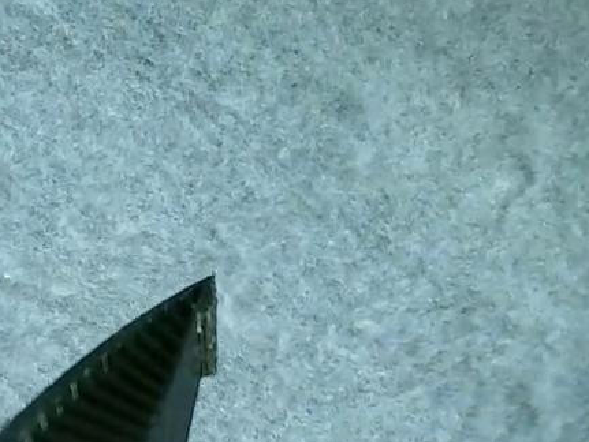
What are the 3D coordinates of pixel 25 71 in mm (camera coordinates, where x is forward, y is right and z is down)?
(205, -92, -51)

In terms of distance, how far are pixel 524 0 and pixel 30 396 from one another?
23.9 centimetres

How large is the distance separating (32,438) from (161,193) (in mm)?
149

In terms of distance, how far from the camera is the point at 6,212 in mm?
218

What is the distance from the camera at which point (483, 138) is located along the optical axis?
24.1cm

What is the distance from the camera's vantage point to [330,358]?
0.847 ft

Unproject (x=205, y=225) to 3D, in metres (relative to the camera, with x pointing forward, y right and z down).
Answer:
(0.232, -0.034, 0.002)

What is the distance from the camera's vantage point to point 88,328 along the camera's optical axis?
9.29 inches

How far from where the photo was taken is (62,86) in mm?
208

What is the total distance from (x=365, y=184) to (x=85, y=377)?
0.16 meters

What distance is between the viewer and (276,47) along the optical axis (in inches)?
8.54

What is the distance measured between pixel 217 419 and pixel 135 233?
88 millimetres

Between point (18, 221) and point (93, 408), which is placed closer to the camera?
point (93, 408)

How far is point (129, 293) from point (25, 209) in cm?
5.0

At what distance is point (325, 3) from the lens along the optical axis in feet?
0.71

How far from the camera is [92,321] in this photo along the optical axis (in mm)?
236

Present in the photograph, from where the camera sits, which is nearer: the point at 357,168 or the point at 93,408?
the point at 93,408

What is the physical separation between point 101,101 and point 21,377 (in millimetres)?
114

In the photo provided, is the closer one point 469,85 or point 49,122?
point 49,122

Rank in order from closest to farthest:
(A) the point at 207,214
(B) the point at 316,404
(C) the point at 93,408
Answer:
(C) the point at 93,408 < (A) the point at 207,214 < (B) the point at 316,404

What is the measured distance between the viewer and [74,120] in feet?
0.70

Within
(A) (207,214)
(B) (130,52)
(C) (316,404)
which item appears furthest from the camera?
(C) (316,404)

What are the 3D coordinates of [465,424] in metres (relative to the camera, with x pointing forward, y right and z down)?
(0.279, 0.074, 0.089)
